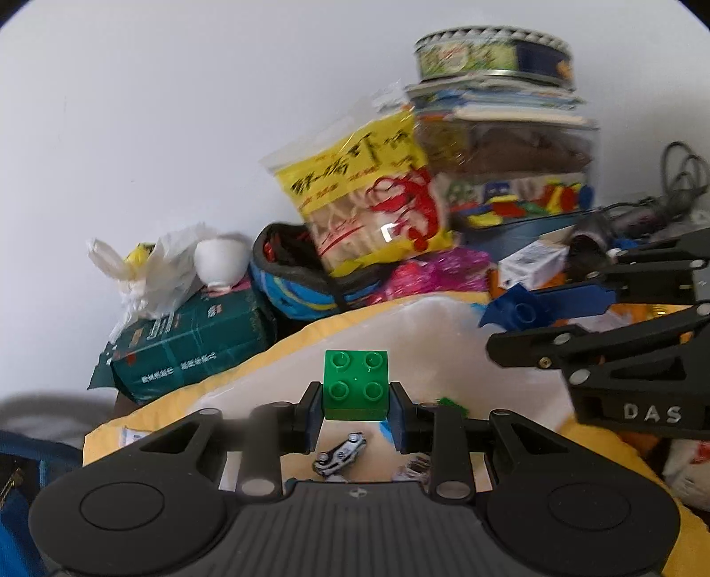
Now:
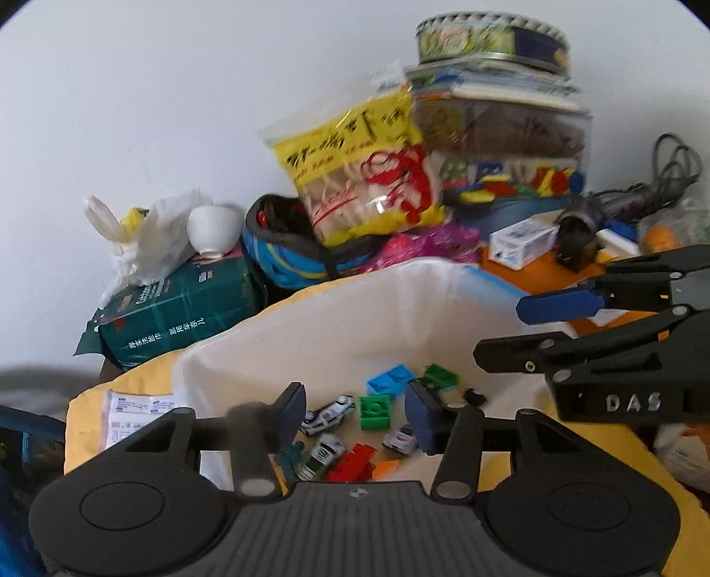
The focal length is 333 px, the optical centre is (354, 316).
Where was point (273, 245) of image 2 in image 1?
[280, 278]
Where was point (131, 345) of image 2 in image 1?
[144, 379]
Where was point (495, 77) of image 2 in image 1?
[499, 94]
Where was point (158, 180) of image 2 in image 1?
[163, 212]
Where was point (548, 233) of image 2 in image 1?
[557, 256]
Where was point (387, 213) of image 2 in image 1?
[394, 241]
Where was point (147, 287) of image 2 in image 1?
[157, 321]
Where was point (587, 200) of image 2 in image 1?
[596, 217]
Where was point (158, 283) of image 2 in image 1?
[168, 317]
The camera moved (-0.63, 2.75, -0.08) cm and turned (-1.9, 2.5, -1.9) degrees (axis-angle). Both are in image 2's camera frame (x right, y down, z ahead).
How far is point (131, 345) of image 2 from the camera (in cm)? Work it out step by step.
Match in image 1: (144, 379)
Lens distortion: too large to triangulate
Depth by eye: about 40.4 cm
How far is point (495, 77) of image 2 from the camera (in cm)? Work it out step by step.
Match in image 1: (499, 94)
Lens distortion: too large to triangulate
Depth by eye: about 30.4 cm
